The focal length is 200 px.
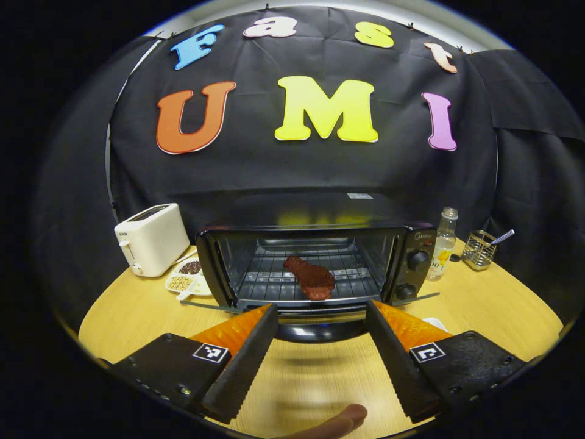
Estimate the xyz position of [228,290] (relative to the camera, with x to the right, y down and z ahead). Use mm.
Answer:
(-108, 128, 286)

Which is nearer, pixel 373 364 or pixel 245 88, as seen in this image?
pixel 373 364

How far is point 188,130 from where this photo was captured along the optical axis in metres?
0.54

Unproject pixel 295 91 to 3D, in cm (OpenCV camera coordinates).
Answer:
(-1.1, -47.5, 50.8)

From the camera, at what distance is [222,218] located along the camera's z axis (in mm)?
276

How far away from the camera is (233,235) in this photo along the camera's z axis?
23.5 centimetres

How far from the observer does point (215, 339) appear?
0.09 metres

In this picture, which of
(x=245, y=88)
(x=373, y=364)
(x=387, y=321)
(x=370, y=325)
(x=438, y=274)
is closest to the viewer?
(x=387, y=321)

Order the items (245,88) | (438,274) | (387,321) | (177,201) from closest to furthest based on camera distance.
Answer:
(387,321)
(438,274)
(245,88)
(177,201)

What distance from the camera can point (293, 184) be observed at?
0.60 meters

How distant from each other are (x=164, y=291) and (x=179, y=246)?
192 millimetres

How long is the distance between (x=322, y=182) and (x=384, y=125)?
0.32 m

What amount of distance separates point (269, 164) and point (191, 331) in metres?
0.54

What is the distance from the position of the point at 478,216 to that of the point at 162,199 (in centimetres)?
138.0

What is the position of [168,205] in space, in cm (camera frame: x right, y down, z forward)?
(-40.5, -5.3, 53.6)

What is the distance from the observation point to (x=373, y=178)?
592 millimetres

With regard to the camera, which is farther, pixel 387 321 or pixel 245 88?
pixel 245 88

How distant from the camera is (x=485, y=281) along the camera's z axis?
11.06 inches

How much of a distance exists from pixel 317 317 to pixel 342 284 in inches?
3.27

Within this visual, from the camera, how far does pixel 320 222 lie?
0.803 feet

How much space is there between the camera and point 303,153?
57.4 centimetres

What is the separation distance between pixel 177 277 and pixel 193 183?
1.165 ft

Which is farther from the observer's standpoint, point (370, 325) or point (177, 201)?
point (177, 201)
